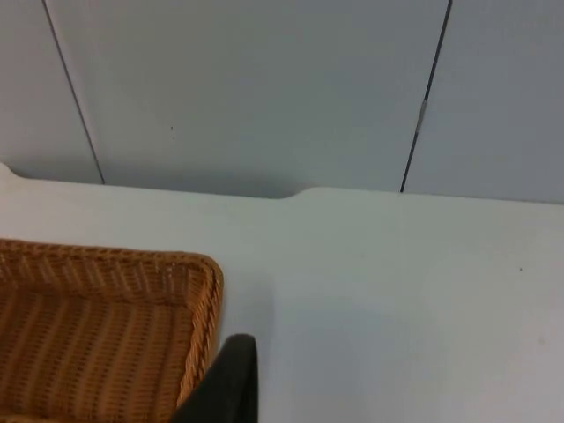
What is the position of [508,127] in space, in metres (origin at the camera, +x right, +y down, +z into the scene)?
(0.251, -0.110, 0.600)

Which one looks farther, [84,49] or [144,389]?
[84,49]

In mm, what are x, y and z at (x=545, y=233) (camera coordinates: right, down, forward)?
(315, 9, 647)

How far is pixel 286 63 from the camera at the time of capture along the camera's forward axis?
0.57 metres

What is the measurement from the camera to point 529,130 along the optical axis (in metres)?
0.60

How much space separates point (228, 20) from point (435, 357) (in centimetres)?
39.0

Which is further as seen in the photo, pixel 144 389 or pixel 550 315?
pixel 550 315

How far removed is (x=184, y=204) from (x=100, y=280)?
0.16 m

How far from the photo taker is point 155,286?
1.821 feet

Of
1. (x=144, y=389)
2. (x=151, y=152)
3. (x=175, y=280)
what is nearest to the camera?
(x=144, y=389)

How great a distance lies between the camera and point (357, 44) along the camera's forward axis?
54.0 cm

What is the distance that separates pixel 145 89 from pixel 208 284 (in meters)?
0.25

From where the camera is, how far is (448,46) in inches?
20.89

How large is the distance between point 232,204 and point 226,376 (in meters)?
0.59

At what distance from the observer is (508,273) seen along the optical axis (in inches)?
23.82

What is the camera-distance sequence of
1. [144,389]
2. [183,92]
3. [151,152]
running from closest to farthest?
[144,389] < [183,92] < [151,152]

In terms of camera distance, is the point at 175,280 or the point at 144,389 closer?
the point at 144,389

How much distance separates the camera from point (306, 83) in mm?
582

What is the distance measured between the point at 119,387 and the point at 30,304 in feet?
0.48

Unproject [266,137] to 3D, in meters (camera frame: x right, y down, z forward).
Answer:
(-0.017, -0.108, 0.649)

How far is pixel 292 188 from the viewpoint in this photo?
715mm

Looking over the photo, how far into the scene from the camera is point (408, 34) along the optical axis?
0.53 meters

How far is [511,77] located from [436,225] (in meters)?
0.19
